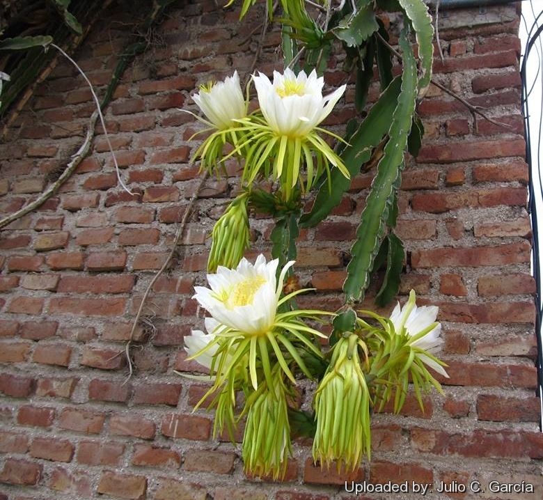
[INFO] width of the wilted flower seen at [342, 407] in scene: 9 cm.
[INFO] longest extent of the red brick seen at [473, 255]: 27 cm.
